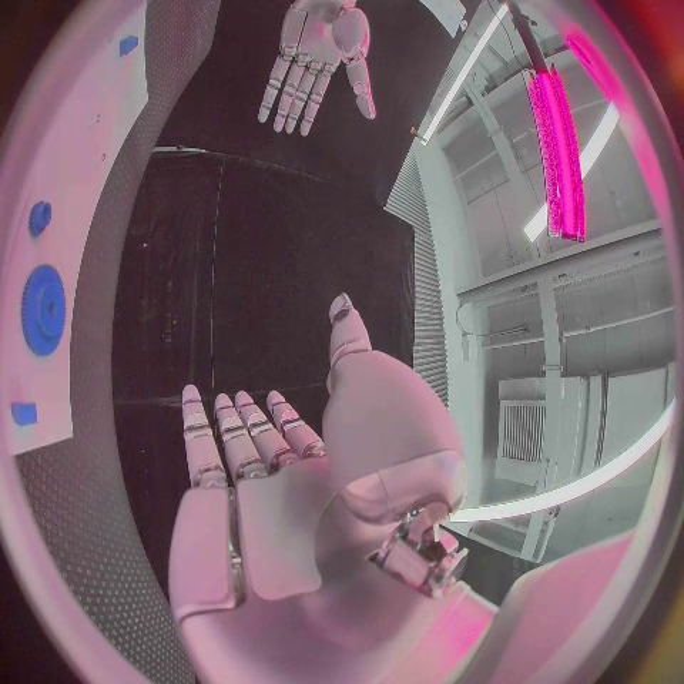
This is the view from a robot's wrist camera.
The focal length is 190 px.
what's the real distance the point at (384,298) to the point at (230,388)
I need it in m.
0.824m

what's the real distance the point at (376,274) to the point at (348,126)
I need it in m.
0.654m

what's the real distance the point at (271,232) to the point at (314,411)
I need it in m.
0.659m

